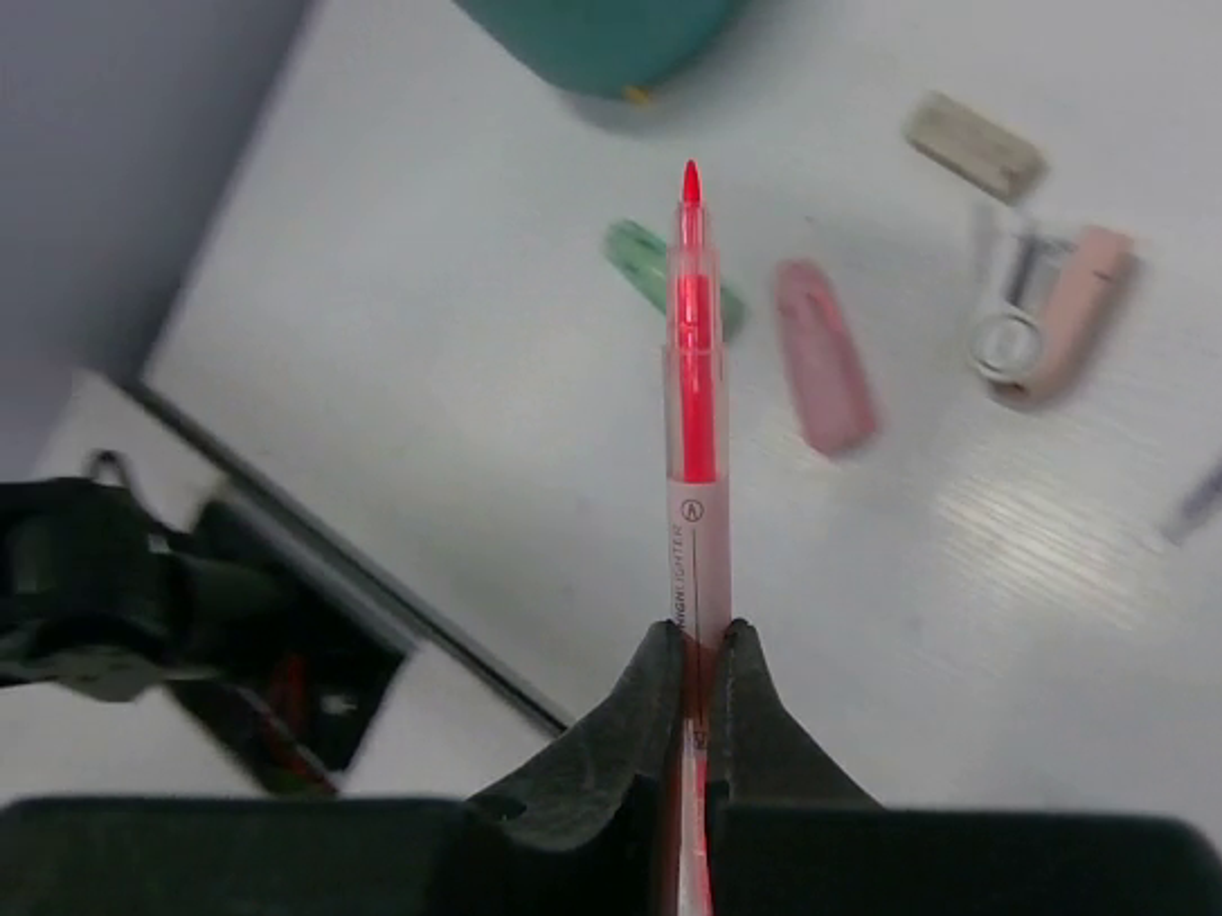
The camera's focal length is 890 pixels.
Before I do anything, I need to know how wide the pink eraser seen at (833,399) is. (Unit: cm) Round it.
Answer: 3 cm
